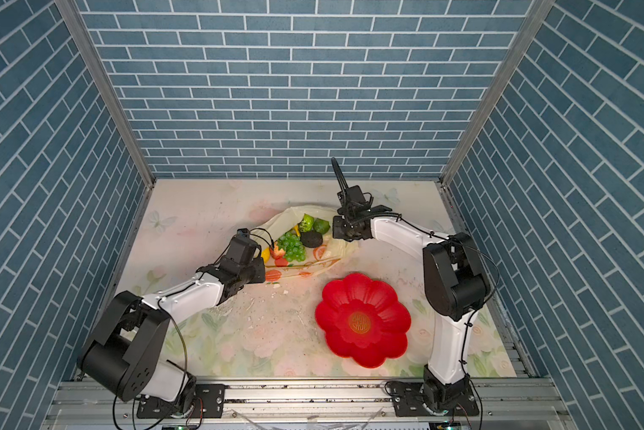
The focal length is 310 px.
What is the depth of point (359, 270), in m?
0.984
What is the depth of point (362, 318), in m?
0.881
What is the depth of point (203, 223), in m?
1.097
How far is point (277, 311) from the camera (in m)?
0.899
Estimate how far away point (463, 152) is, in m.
1.157
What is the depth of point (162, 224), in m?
1.092
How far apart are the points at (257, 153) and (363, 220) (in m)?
0.582
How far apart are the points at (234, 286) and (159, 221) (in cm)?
56.1
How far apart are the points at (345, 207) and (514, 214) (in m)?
0.523
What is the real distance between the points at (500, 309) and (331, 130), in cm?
78.2
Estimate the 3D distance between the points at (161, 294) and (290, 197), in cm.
73.0
